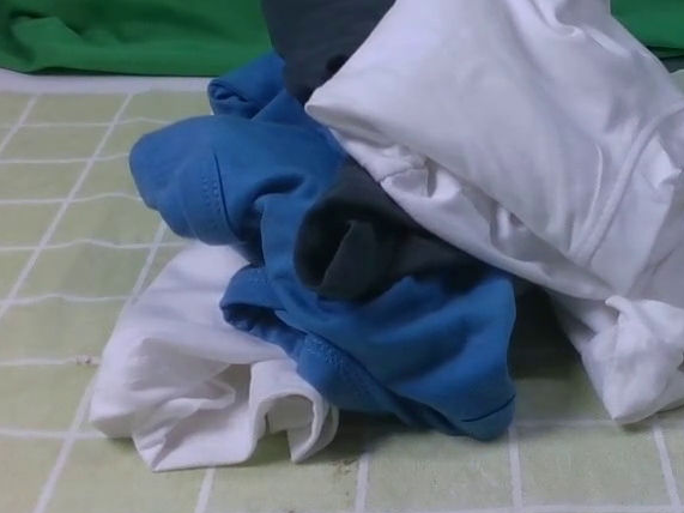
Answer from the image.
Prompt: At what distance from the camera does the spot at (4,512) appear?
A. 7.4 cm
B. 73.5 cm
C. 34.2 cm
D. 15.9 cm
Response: C

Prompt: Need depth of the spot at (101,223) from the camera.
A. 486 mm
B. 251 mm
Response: A

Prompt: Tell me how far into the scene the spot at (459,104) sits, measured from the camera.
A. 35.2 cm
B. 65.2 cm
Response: A

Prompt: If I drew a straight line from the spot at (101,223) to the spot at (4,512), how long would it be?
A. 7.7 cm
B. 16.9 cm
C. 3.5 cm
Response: B

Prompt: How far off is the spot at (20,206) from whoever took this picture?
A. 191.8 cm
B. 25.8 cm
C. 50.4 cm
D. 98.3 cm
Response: C

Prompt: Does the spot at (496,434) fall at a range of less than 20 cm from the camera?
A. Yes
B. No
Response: B

